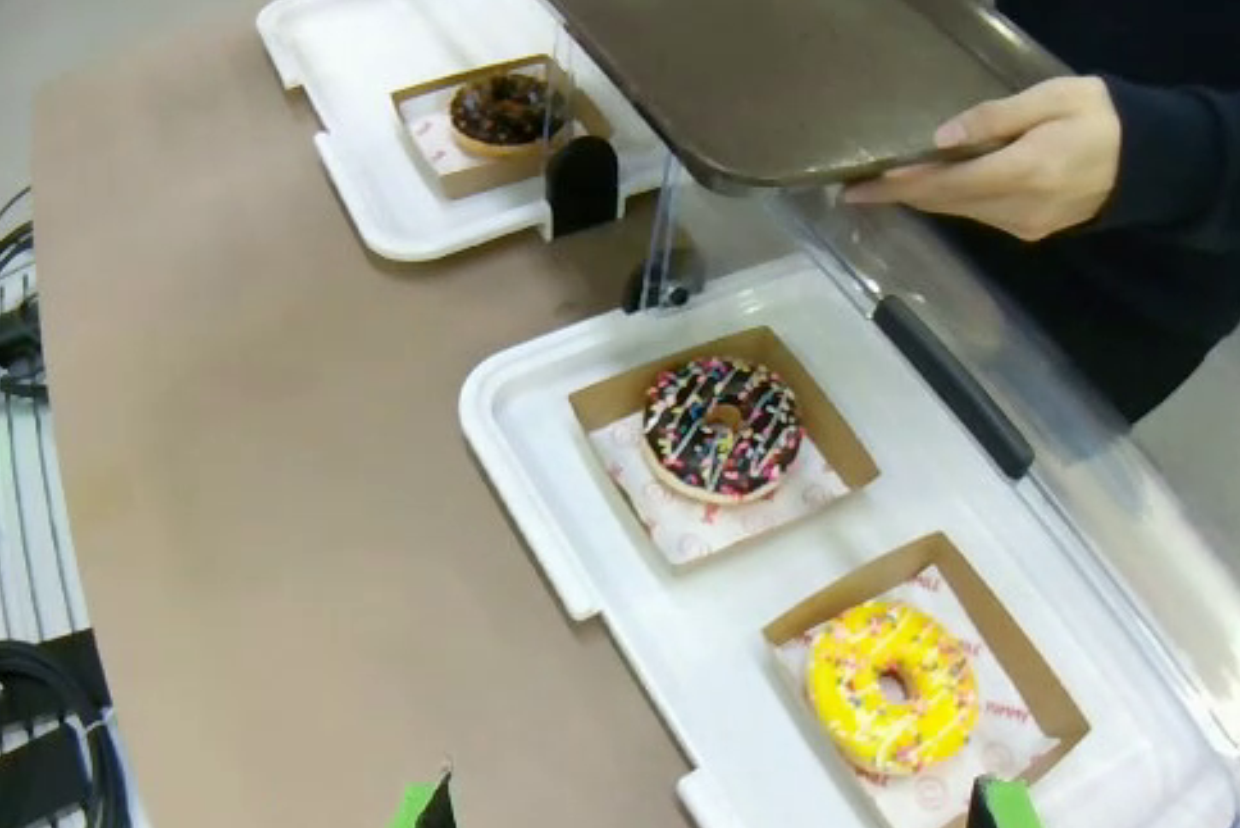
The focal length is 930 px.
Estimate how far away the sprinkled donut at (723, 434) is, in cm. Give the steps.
Actual span ~ 9.0 cm
Edges: (644, 430), (800, 430)
Span in pixels = 800 - 644 = 156 px
Depth = focal length * actual span / span in pixels = 930 * 9.0 / 156 = 53.7 cm
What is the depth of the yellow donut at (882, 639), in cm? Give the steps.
Actual span ~ 8.9 cm
Edges: (854, 608), (931, 762)
Span in pixels = sqrt((931 - 854)**2 + (762 - 608)**2) = 172 px
Depth = focal length * actual span / span in pixels = 930 * 8.9 / 172 = 48.1 cm
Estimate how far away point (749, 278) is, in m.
0.61
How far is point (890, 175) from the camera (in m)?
0.41
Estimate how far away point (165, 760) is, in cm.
42.9
